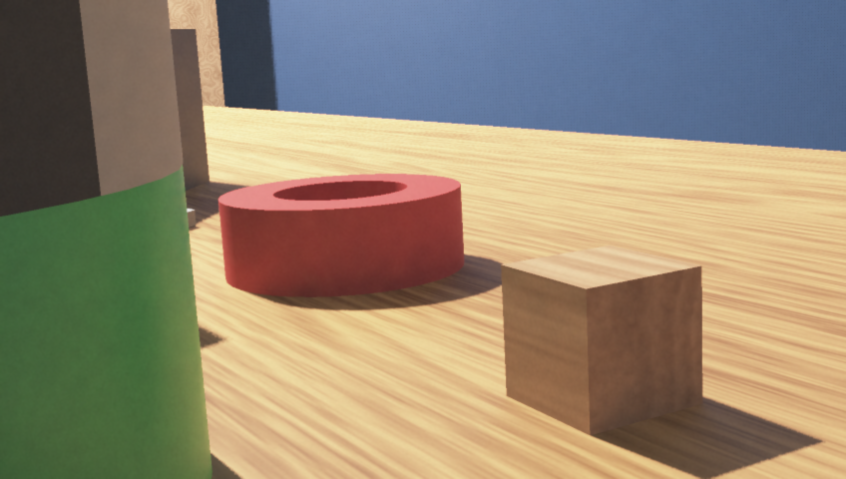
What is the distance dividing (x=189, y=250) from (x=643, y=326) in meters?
0.06

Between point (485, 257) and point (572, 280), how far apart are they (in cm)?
11.6

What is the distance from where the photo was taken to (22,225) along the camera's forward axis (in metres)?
0.10

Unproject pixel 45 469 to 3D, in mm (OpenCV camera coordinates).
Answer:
(-35, 21, 99)

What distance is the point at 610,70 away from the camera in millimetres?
2796

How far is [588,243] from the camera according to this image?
0.884ft

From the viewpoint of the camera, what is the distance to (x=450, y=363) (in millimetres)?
177

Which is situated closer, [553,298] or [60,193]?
[60,193]

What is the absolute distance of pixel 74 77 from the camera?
100mm

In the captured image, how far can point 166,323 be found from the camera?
11.6cm

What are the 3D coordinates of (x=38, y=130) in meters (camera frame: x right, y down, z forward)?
(-0.035, -0.010, 0.096)

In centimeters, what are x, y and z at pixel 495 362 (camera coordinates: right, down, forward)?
(1.2, 2.0, 17.6)

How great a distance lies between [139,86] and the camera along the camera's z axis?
0.362 ft

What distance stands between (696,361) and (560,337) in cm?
2.1

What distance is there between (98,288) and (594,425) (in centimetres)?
7.0

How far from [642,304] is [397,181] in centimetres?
12.7

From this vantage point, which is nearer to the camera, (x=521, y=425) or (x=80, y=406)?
(x=80, y=406)

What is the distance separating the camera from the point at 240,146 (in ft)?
1.94

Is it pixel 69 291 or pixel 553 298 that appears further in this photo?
pixel 553 298

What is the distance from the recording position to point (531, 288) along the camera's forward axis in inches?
5.90
